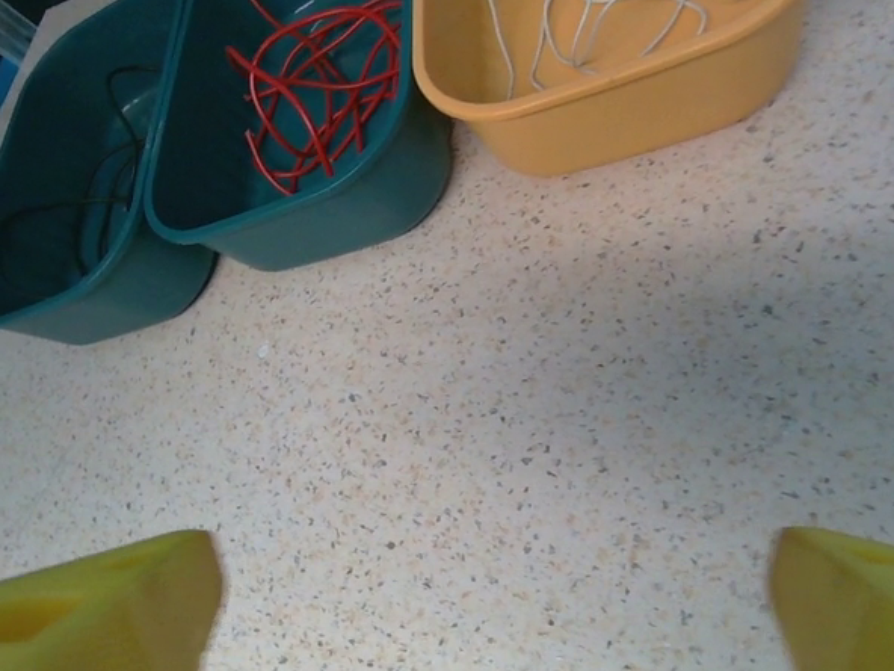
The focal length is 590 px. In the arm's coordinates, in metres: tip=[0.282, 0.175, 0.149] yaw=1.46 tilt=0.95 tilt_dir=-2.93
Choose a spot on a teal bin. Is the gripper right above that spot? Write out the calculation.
Teal bin: pixel (71, 290)
Where the gripper would land: (652, 586)
Gap right in the picture ≈ -0.269 m
Gap up in the picture ≈ 0.144 m
Picture right, in the arm's axes = (cos(yaw), sin(yaw)) = (cos(1.46), sin(1.46)) = (0.111, 0.994)
Picture up, in the arm's axes = (-sin(yaw), cos(yaw)) = (-0.994, 0.111)
Move = gap right × picture right + gap up × picture up = -0.269 × (0.111, 0.994) + 0.144 × (-0.994, 0.111) = (-0.173, -0.251) m
Goal = tip + move = (0.282, 0.175) + (-0.173, -0.251) = (0.109, -0.076) m
Length of the move = √((-0.173)² + (-0.251)²) = 0.305 m
Lined up (within 0.02 m)? 0.305 ≥ 0.02, so no
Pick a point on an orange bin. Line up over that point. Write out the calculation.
Orange bin: pixel (696, 85)
Where the gripper would land: (652, 586)
Gap right in the picture ≈ 0.045 m
Gap up in the picture ≈ 0.170 m
Picture right, in the arm's axes = (cos(yaw), sin(yaw)) = (cos(1.46), sin(1.46)) = (0.111, 0.994)
Picture up, in the arm's axes = (-sin(yaw), cos(yaw)) = (-0.994, 0.111)
Move = gap right × picture right + gap up × picture up = 0.045 × (0.111, 0.994) + 0.170 × (-0.994, 0.111) = (-0.164, 0.064) m
Goal = tip + move = (0.282, 0.175) + (-0.164, 0.064) = (0.118, 0.239) m
Length of the move = √((-0.164)² + 0.064²) = 0.176 m
Lined up before moving (within 0.02 m)? 0.176 ≥ 0.02, so no
